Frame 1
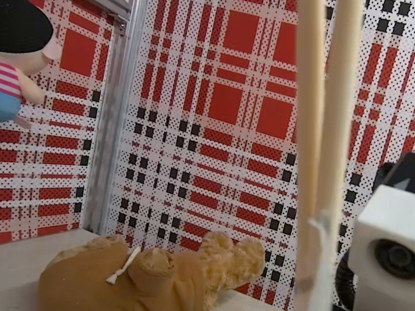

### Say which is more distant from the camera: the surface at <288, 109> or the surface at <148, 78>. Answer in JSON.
{"result": "surface at <148, 78>"}

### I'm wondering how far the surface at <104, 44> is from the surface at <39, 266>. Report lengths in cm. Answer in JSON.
{"result_cm": 44.3}

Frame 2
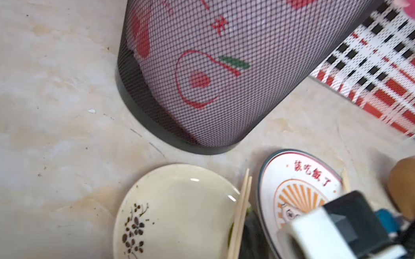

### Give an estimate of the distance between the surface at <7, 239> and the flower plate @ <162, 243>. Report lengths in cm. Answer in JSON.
{"result_cm": 11.1}

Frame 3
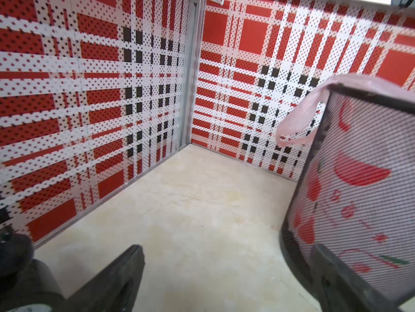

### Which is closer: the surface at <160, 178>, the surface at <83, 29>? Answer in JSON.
{"result": "surface at <83, 29>"}

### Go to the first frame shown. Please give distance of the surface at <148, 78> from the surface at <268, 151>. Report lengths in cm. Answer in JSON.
{"result_cm": 32.0}

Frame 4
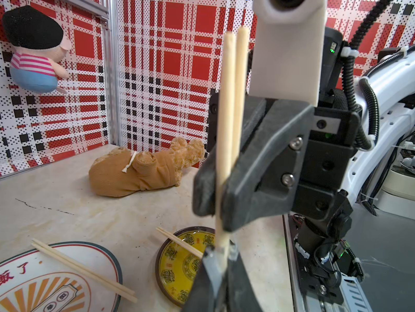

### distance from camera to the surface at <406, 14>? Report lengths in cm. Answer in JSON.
{"result_cm": 43.0}

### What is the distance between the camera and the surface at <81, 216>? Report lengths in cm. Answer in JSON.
{"result_cm": 39.7}

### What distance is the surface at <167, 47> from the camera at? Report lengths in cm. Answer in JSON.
{"result_cm": 65.3}

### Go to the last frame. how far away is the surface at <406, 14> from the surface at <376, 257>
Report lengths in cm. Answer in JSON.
{"result_cm": 59.7}

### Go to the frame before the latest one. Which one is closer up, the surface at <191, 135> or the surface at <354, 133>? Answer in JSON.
{"result": "surface at <354, 133>"}

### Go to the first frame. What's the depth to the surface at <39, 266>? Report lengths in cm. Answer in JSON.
{"result_cm": 63.1}

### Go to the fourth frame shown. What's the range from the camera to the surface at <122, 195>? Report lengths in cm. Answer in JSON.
{"result_cm": 45.8}

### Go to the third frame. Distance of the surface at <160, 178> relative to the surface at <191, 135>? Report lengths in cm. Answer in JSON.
{"result_cm": 27.1}

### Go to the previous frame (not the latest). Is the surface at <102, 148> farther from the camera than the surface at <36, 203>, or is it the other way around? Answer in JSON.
{"result": "surface at <102, 148>"}

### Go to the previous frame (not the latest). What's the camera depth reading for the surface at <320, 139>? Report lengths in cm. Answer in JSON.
{"result_cm": 22.9}

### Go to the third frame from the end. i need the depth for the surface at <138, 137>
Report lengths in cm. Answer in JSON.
{"result_cm": 29.2}

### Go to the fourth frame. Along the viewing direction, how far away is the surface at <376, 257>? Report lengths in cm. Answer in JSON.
{"result_cm": 38.3}

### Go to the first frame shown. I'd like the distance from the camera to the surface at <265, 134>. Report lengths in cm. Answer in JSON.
{"result_cm": 72.9}

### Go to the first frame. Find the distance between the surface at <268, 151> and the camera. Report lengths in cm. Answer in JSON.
{"result_cm": 72.5}

